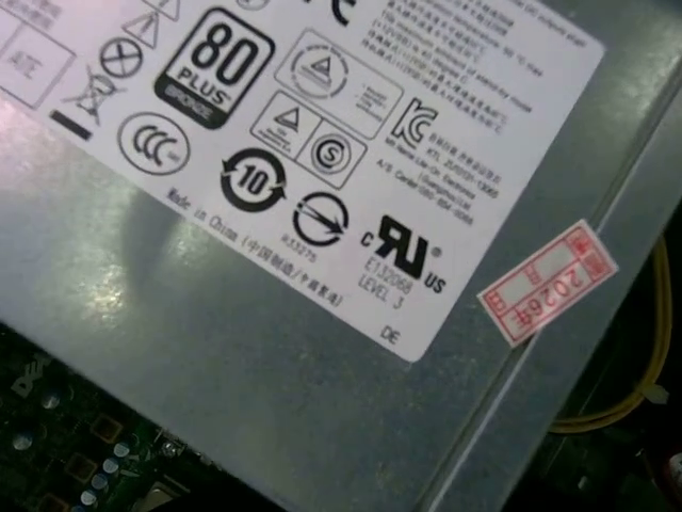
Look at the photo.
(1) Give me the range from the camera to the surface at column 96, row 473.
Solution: 170 mm
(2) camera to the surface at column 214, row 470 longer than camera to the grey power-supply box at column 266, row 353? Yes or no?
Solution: yes
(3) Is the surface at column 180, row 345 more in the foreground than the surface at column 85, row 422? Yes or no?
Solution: yes
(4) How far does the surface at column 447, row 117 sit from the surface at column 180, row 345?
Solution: 38 mm
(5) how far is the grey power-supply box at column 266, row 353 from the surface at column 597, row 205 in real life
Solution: 40 mm
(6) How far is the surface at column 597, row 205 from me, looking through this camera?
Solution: 47 mm
